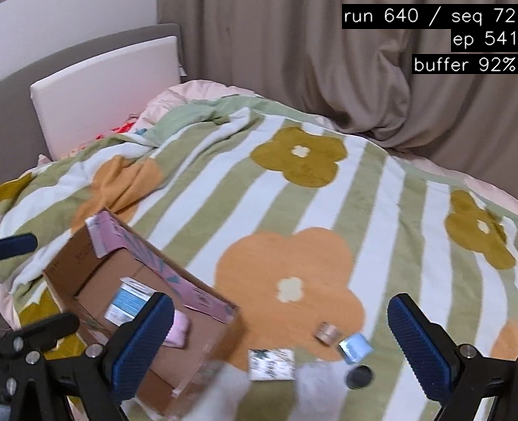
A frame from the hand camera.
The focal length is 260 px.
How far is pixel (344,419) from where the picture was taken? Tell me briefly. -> Pixel (344,419) appears at a camera distance of 257 mm.
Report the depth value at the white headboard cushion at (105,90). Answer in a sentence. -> The white headboard cushion at (105,90) is at a depth of 761 mm.
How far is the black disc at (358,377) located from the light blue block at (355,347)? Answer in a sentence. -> The black disc at (358,377) and the light blue block at (355,347) are 47 mm apart.
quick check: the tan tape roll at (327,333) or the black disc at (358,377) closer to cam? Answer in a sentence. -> The nearer to the camera, of the tan tape roll at (327,333) and the black disc at (358,377), is the black disc.
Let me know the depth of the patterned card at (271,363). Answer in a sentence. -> The camera depth at the patterned card at (271,363) is 311 mm.
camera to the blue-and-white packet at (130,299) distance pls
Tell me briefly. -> The blue-and-white packet at (130,299) sits 363 mm from the camera.
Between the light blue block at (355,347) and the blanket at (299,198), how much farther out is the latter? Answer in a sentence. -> The front-to-back separation from the light blue block at (355,347) back to the blanket at (299,198) is 251 mm.
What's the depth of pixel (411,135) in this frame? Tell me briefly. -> The photo places pixel (411,135) at a depth of 693 mm.
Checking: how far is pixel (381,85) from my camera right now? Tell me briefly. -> The range from the camera to pixel (381,85) is 668 mm.
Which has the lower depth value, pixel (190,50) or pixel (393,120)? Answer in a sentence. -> Measured from the camera, the closer of pixel (190,50) and pixel (393,120) is pixel (393,120).
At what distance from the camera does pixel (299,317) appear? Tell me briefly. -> The z-distance from the camera to pixel (299,317) is 375 mm.
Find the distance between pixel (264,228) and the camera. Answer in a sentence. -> Seen from the camera, pixel (264,228) lies at a depth of 509 mm.
